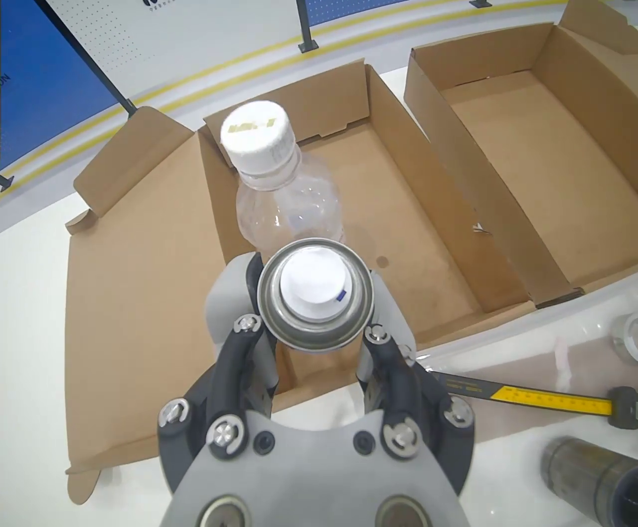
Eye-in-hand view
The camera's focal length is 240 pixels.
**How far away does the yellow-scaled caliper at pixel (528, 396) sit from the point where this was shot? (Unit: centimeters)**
19.7 cm or so.

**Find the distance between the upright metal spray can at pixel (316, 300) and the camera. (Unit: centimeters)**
Close to 9.1 cm.

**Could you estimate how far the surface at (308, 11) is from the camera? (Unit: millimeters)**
Maybe 1614 mm.

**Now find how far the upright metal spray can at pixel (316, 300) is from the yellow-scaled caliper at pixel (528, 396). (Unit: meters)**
Around 0.237 m.

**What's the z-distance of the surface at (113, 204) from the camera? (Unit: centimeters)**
Maybe 32.1 cm.

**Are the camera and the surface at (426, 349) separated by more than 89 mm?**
Yes

